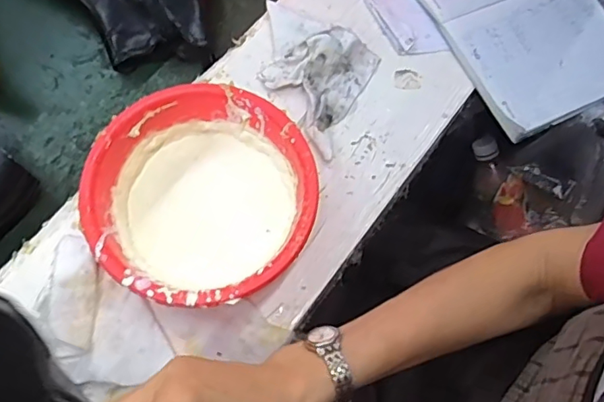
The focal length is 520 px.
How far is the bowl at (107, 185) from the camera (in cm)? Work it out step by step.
Edges: (78, 194), (319, 194)
Physical size ≈ 21.5 cm
Size in pixels = 319 − 78 = 241 px
Depth = focal length × physical size / size in pixels = 520 × 21.5 / 241 = 46.4 cm
